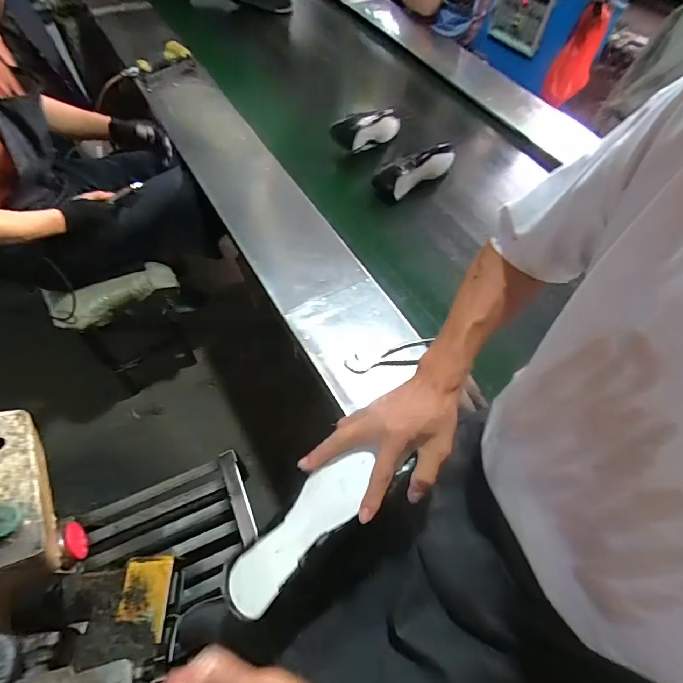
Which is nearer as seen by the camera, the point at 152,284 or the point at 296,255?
the point at 296,255

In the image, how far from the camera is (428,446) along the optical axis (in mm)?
413

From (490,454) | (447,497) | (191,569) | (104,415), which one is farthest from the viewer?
(104,415)

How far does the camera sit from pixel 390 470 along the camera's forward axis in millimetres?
394

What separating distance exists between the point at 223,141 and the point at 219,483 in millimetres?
969

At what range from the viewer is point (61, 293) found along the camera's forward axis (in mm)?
1050

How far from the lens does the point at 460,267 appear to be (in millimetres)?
943

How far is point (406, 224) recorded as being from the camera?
1.022 meters

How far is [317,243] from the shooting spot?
91.4 cm

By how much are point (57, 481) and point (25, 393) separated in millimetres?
297

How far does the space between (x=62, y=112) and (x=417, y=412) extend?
45.30 inches

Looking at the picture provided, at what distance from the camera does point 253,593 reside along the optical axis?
1.339 ft

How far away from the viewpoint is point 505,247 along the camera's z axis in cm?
44.7

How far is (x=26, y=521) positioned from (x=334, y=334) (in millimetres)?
561

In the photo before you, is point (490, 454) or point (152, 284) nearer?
point (490, 454)

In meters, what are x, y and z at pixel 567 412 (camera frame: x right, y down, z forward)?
(0.199, 0.062, 0.345)

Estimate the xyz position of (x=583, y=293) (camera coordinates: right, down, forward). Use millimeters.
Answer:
(191, -38, 309)

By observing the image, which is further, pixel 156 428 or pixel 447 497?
pixel 156 428

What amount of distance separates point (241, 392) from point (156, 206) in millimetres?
716

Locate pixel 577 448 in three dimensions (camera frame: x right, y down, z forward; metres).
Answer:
(0.206, 0.094, 0.341)

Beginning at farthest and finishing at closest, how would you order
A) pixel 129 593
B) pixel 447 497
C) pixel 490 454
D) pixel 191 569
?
1. pixel 191 569
2. pixel 129 593
3. pixel 447 497
4. pixel 490 454

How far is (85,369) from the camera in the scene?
1.319m

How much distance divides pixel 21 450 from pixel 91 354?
2.731 feet
